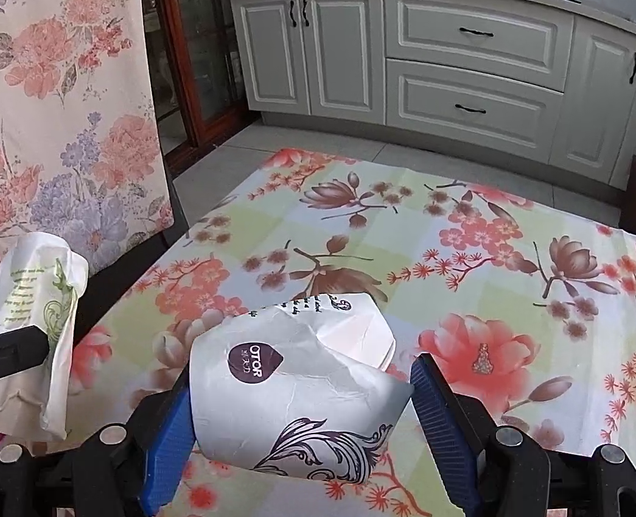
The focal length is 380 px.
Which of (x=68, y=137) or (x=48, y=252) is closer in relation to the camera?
(x=48, y=252)

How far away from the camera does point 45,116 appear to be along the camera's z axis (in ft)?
1.279

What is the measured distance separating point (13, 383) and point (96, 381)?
0.306 ft

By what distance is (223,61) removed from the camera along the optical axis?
1898 millimetres

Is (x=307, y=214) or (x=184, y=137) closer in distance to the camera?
(x=307, y=214)

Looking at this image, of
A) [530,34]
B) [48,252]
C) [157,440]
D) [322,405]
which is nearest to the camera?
[157,440]

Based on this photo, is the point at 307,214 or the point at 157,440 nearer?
the point at 157,440

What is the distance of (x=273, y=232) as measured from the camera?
0.307m

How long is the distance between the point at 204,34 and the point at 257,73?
1.409 feet

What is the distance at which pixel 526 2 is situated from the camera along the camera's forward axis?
953 millimetres

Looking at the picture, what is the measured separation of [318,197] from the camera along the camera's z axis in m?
0.339

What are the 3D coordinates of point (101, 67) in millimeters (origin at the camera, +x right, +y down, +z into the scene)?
(-321, -288, 441)

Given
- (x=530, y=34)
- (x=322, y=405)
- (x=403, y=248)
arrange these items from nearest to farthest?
1. (x=322, y=405)
2. (x=403, y=248)
3. (x=530, y=34)

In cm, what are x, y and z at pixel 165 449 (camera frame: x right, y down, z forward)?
(-3.5, 4.4, 7.3)

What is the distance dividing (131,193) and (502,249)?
1.822ft

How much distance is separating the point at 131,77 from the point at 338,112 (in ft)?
4.300

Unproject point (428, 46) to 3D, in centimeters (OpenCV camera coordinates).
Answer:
(43.5, -83.4, 126.5)

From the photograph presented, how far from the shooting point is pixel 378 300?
0.247 metres

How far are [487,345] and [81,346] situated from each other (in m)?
0.284

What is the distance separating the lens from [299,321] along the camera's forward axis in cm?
11.5

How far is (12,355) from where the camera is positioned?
4.44 inches

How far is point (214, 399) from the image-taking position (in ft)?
0.312

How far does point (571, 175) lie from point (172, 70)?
1.900 meters
